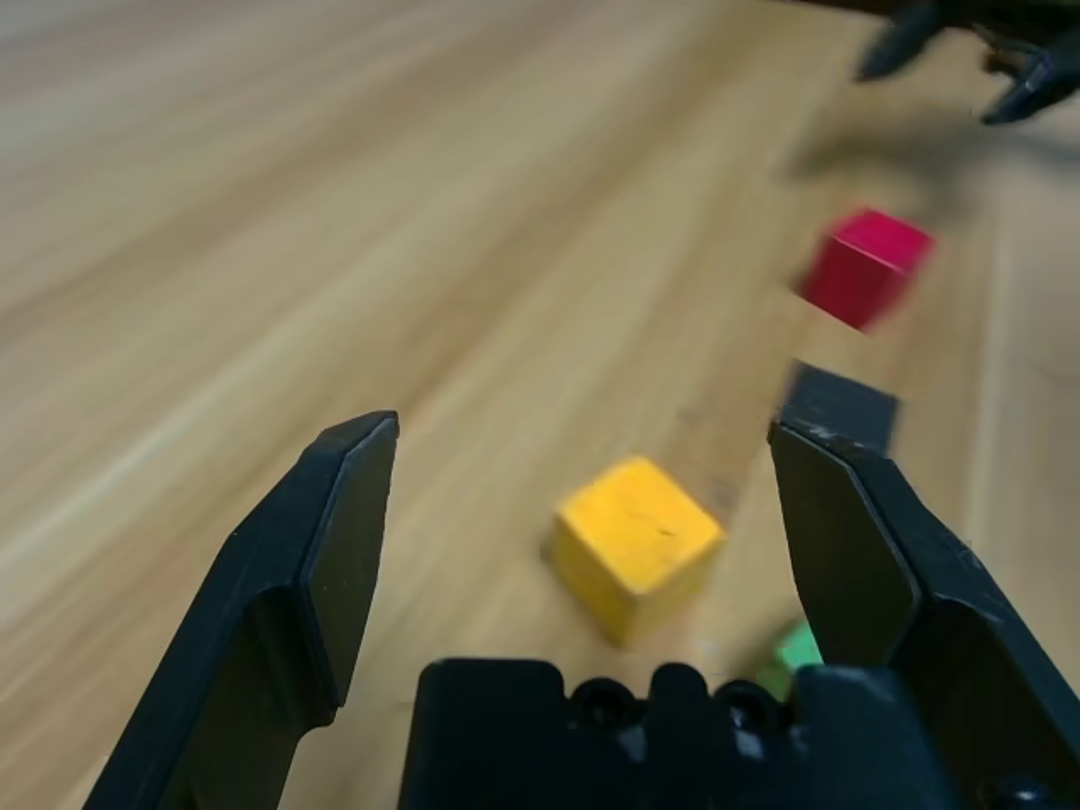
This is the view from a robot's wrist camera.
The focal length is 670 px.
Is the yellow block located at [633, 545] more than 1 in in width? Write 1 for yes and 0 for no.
1
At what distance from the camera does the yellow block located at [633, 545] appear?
7.9 in
